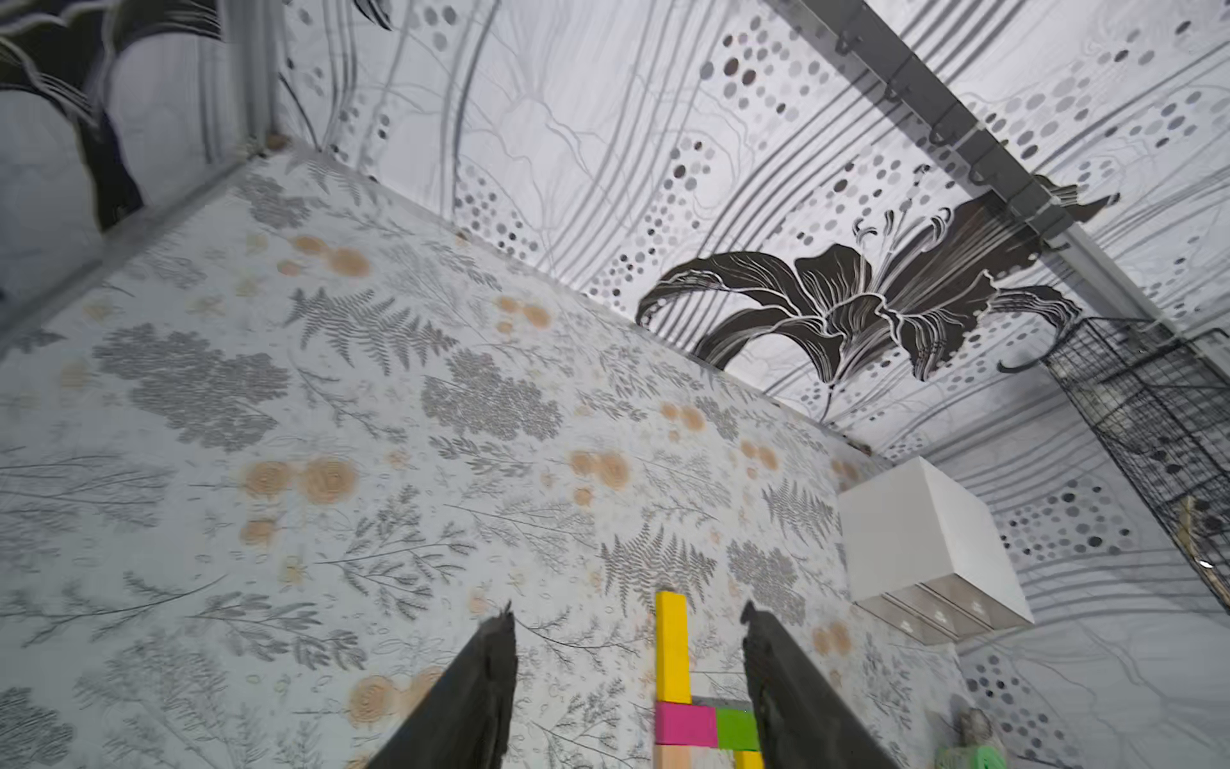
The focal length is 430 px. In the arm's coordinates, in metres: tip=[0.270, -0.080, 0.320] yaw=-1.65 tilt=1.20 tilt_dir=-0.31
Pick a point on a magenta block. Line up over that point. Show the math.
Magenta block: pixel (685, 725)
Going straight down, the gripper lands at: (402, 716)
Offset right in the picture ≈ 0.242 m
Offset up in the picture ≈ -0.002 m
Picture right, in the arm's axes = (cos(yaw), sin(yaw)) = (cos(-1.65), sin(-1.65)) = (-0.079, -0.997)
Picture up, in the arm's axes = (-sin(yaw), cos(yaw)) = (0.997, -0.079)
Move = offset right × picture right + offset up × picture up = 0.242 × (-0.079, -0.997) + (-0.002) × (0.997, -0.079) = (-0.021, -0.241) m
Goal = tip + move = (0.270, -0.080) + (-0.021, -0.241) = (0.249, -0.321) m
Distance to move = √((-0.021)² + (-0.241)²) = 0.242 m
Already lined up (within 0.02 m)? 0.242 ≥ 0.02, so no
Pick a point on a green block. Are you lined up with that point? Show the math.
Green block: pixel (740, 719)
Going straight down, the gripper lands at: (402, 716)
Offset right in the picture ≈ 0.010 m
Offset up in the picture ≈ -0.015 m
Picture right, in the arm's axes = (cos(yaw), sin(yaw)) = (cos(-1.65), sin(-1.65)) = (-0.079, -0.997)
Picture up, in the arm's axes = (-sin(yaw), cos(yaw)) = (0.997, -0.079)
Move = offset right × picture right + offset up × picture up = 0.010 × (-0.079, -0.997) + (-0.015) × (0.997, -0.079) = (-0.016, -0.009) m
Goal = tip + move = (0.270, -0.080) + (-0.016, -0.009) = (0.254, -0.089) m
Distance to move = √((-0.016)² + (-0.009)²) = 0.018 m
Lined up (within 0.02 m)? 0.018 < 0.02, so yes
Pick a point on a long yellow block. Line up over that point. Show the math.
Long yellow block: pixel (672, 604)
Going straight down, the gripper lands at: (402, 716)
Offset right in the picture ≈ 0.234 m
Offset up in the picture ≈ 0.093 m
Picture right, in the arm's axes = (cos(yaw), sin(yaw)) = (cos(-1.65), sin(-1.65)) = (-0.079, -0.997)
Picture up, in the arm's axes = (-sin(yaw), cos(yaw)) = (0.997, -0.079)
Move = offset right × picture right + offset up × picture up = 0.234 × (-0.079, -0.997) + 0.093 × (0.997, -0.079) = (0.074, -0.241) m
Goal = tip + move = (0.270, -0.080) + (0.074, -0.241) = (0.344, -0.321) m
Distance to move = √(0.074² + (-0.241)²) = 0.252 m
Already lined up (within 0.02 m)? 0.252 ≥ 0.02, so no
